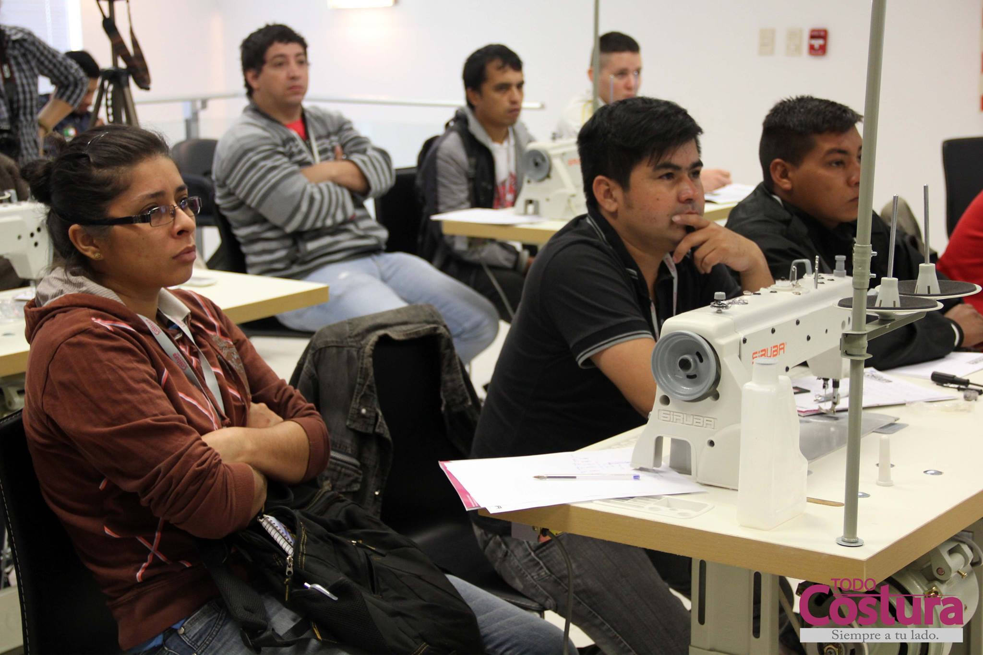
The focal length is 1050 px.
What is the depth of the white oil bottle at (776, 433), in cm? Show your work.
Edges: (774, 358), (767, 529)
Actual size across the line of sight ≈ 19.7 cm
Apparent size = sqrt((774 - 767)^2 + (529 - 358)^2) = 171 px
Distance = focal length * actual size / apparent size = 1050 * 19.7 / 171 = 121.0 cm
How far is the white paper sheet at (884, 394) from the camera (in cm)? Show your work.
Edges: (798, 412), (957, 395)
Actual size across the line of sight ≈ 27.4 cm
Apparent size = sqrt((957 - 798)^2 + (412 - 395)^2) = 160 px
Distance = focal length * actual size / apparent size = 1050 * 27.4 / 160 = 179.8 cm
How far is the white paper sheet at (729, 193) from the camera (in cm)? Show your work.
Edges: (704, 195), (753, 190)
Actual size across the line of sight ≈ 18.3 cm
Apparent size = sqrt((753 - 704)^2 + (195 - 190)^2) = 49 px
Distance = focal length * actual size / apparent size = 1050 * 18.3 / 49 = 392.1 cm
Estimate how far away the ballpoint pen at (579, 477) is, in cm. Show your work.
Edges: (532, 477), (640, 476)
Actual size across the line of sight ≈ 14.2 cm
Apparent size = sqrt((640 - 532)^2 + (477 - 476)^2) = 108 px
Distance = focal length * actual size / apparent size = 1050 * 14.2 / 108 = 138.1 cm
